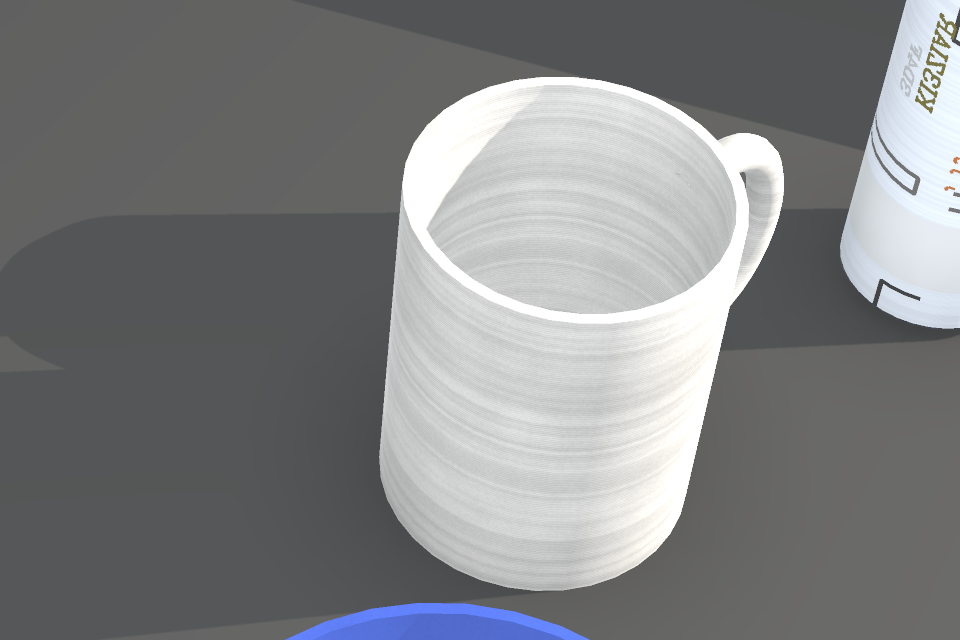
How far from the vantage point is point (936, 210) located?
26.61 inches

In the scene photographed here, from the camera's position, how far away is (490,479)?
0.611 meters

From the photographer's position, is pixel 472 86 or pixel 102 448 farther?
pixel 472 86

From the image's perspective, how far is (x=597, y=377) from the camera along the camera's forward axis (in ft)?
1.899

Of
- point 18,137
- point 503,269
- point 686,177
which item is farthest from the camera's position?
point 18,137

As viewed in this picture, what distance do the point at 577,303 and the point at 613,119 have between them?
0.226 feet

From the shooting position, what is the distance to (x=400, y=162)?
74.2 cm

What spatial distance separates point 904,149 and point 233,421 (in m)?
0.195

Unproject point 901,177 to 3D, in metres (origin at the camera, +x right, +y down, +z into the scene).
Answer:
(0.115, -0.039, 0.677)

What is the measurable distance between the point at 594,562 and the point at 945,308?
13.8 centimetres

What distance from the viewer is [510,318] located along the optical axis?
1.863ft

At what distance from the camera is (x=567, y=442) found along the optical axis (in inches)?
23.46

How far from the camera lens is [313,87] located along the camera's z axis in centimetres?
76.1

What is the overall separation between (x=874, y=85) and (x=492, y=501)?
0.778 ft

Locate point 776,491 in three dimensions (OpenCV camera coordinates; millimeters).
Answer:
(80, 46, 669)

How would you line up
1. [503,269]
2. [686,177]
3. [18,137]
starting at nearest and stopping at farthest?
[686,177] → [503,269] → [18,137]

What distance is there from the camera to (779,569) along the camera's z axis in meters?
0.651

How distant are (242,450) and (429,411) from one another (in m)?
0.075

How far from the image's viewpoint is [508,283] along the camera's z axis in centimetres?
67.0

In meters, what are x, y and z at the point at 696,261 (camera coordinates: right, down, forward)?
(0.055, -0.015, 0.632)

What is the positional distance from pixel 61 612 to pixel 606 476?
14.1 cm

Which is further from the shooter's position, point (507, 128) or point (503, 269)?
point (503, 269)

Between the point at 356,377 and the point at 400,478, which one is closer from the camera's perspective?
the point at 400,478
